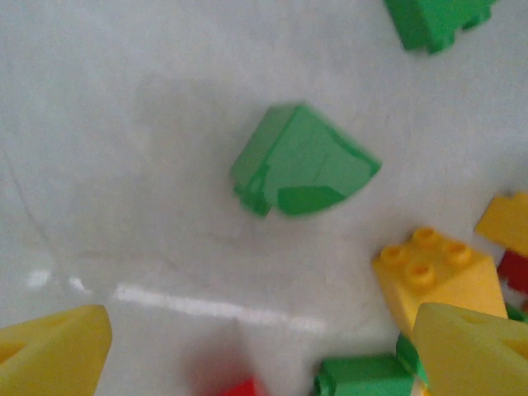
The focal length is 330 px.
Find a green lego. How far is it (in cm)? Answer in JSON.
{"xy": [298, 165], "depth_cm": 8.9}
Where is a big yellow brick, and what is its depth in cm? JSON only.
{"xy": [433, 268], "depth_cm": 11.8}
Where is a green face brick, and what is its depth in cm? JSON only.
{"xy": [427, 24], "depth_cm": 10.4}
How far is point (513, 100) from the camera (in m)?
0.135
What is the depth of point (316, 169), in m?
0.090
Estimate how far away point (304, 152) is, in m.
0.088
